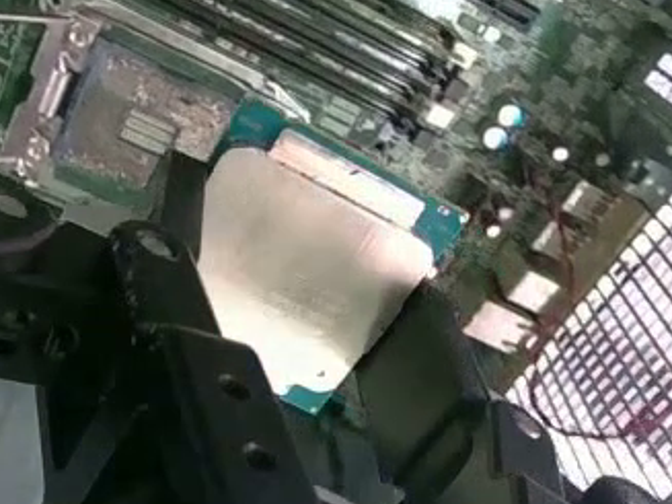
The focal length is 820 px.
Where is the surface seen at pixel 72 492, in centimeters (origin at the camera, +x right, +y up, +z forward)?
(-3.3, -3.0, 9.7)

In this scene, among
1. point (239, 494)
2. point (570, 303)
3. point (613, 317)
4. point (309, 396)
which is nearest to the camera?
point (239, 494)

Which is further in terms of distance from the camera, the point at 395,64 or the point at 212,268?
the point at 395,64

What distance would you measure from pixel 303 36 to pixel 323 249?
158 mm

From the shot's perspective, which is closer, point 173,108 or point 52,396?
point 52,396

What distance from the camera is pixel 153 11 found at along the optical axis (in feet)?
0.911

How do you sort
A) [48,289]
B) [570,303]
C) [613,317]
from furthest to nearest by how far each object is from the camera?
1. [570,303]
2. [613,317]
3. [48,289]

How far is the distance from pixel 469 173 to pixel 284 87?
78 mm

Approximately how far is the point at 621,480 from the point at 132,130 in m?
0.222

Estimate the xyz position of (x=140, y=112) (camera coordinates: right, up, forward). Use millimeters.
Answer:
(-71, 51, 292)

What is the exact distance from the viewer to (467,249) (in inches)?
13.13

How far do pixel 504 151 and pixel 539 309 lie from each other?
6.1 cm

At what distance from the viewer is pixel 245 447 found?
79 millimetres

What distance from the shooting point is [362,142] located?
0.308 metres

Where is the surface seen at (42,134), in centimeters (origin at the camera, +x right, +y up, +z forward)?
(-10.7, 4.3, 29.0)

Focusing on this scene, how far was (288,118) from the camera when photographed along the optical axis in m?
0.138

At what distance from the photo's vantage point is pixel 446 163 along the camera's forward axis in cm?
31.4

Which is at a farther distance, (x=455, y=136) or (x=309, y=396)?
(x=455, y=136)

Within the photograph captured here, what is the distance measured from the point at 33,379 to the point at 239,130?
55mm

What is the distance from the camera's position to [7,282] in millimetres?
97

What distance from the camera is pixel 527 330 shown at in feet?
1.047

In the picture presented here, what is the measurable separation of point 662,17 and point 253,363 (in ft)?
0.783

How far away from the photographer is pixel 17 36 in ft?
0.912
